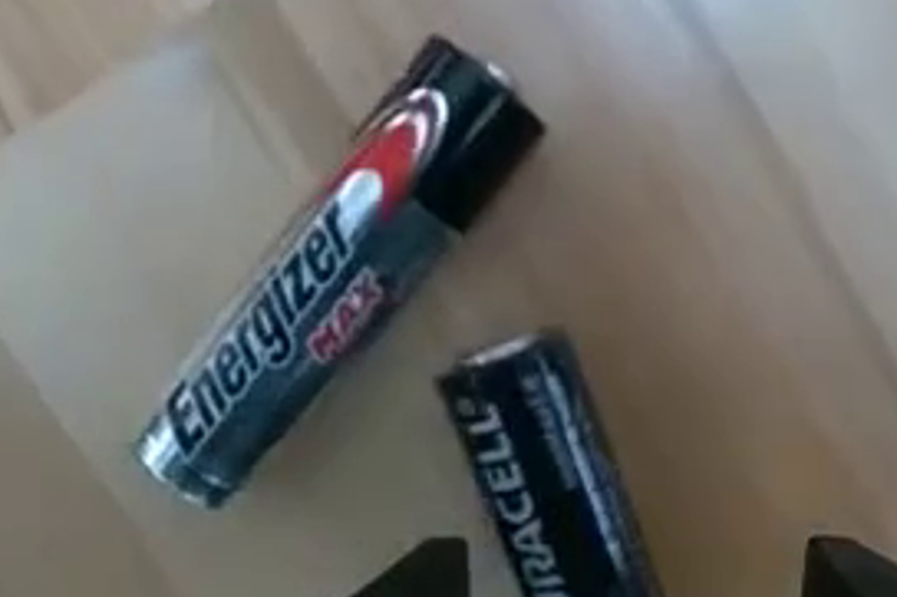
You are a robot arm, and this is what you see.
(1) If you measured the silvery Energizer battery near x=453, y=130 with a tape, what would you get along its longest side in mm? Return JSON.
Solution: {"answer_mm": 47}
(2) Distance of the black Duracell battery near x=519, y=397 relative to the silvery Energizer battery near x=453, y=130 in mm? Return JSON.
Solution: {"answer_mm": 25}
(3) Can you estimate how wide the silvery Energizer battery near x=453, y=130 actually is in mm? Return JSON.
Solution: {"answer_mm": 12}
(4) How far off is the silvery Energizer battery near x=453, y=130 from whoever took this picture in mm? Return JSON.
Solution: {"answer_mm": 94}
